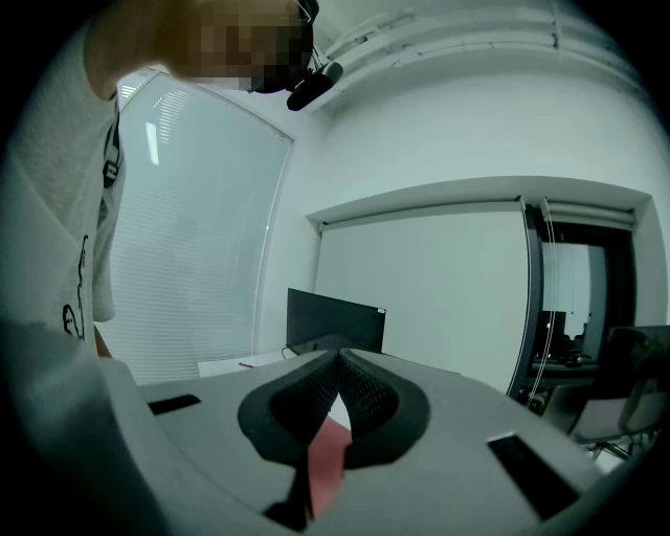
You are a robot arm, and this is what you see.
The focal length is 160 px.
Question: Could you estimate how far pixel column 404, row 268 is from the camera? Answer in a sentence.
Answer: Along the camera's viewing axis, pixel column 404, row 268 is 32.6 inches out.

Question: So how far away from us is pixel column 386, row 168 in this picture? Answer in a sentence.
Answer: From the viewpoint of this photo, pixel column 386, row 168 is 32.7 inches away.

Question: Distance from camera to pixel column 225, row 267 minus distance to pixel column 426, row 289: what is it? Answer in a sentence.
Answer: Relative to pixel column 426, row 289, pixel column 225, row 267 is further back by 4.6 inches.

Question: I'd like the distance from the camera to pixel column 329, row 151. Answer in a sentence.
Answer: The estimated depth of pixel column 329, row 151 from the camera is 49.9 inches.

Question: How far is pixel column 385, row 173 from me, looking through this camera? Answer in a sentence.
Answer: Measured from the camera, pixel column 385, row 173 is 32.6 inches away.

